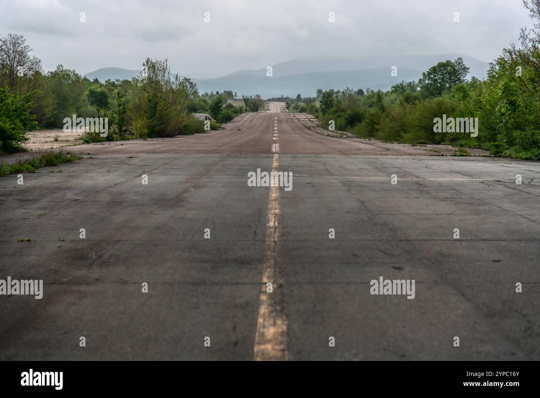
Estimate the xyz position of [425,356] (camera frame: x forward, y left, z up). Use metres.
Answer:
(3.62, -1.20, -1.22)

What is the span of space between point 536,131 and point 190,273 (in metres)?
21.4

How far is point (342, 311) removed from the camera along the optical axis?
14.5 feet

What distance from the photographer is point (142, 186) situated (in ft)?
39.8

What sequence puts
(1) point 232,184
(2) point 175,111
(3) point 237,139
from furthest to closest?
(2) point 175,111
(3) point 237,139
(1) point 232,184

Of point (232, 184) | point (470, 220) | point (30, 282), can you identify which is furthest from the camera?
point (232, 184)

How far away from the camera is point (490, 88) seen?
26.3m

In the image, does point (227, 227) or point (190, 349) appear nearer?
point (190, 349)

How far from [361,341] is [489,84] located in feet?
89.0

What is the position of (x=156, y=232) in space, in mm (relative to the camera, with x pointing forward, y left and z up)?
(7398, 1792, -533)

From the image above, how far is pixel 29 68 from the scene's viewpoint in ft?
195

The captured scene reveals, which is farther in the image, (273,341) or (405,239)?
(405,239)

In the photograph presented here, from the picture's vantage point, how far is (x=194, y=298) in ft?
15.4

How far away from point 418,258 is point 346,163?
40.9 feet

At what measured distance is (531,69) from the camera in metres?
23.1

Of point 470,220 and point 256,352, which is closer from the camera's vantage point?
point 256,352

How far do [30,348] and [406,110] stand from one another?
39726 mm

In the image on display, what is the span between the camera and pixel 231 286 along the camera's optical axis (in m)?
5.04

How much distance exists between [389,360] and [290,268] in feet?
7.38

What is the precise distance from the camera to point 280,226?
7.81 metres

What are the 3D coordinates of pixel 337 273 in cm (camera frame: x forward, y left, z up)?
(552, -79, -87)

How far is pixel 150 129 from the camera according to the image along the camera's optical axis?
4147 centimetres

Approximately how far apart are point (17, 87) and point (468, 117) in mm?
47790
